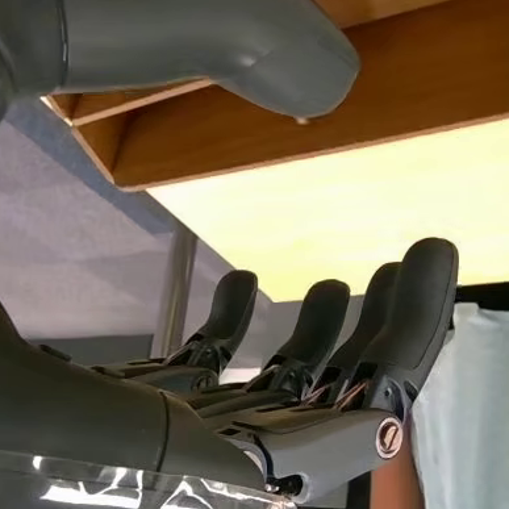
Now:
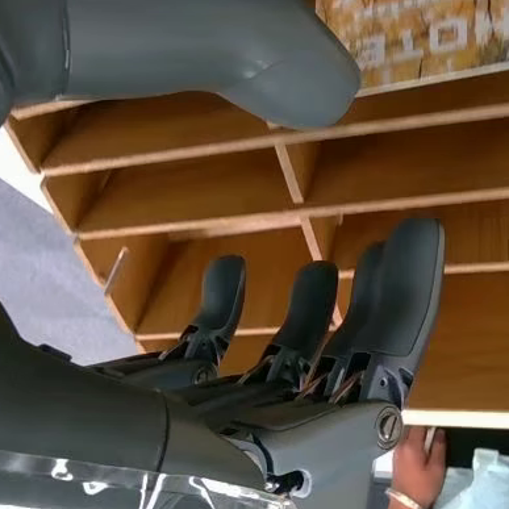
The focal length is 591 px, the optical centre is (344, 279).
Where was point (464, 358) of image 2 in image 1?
[408, 92]
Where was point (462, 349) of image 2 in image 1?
[405, 85]
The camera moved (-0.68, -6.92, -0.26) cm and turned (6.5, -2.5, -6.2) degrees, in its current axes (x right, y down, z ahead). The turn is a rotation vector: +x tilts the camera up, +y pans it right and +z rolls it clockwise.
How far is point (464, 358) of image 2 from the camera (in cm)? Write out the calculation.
In image 1: (408, 92)
Lens distortion: small
With the camera's turn undone = (408, 92) rotated by (-6.5, 2.5, 6.2) degrees = (448, 172)
Disparity in y = 172 − 358 = -186 px
Pixels from centre = 172 − 279 = -107 px
Depth = (focal length × move down − pixels from centre × move ahead) ÷ disparity = (591 × (-6.92) − (-107) × (-0.26)) ÷ (-186) = (-4089.72 − 27.82) ÷ (-186) = -4117.54 ÷ (-186) = 22.1 cm
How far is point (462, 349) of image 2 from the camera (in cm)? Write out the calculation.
In image 1: (405, 85)
Lens distortion: small
With the camera's turn undone = (405, 85) rotated by (-6.5, 2.5, 6.2) degrees = (446, 165)
Disparity in y = 165 − 349 = -184 px
Pixels from centre = 165 − 279 = -114 px
Depth = (focal length × move down − pixels from centre × move ahead) ÷ disparity = (591 × (-6.92) − (-114) × (-0.26)) ÷ (-184) = (-4089.72 − 29.64) ÷ (-184) = -4119.36 ÷ (-184) = 22.4 cm
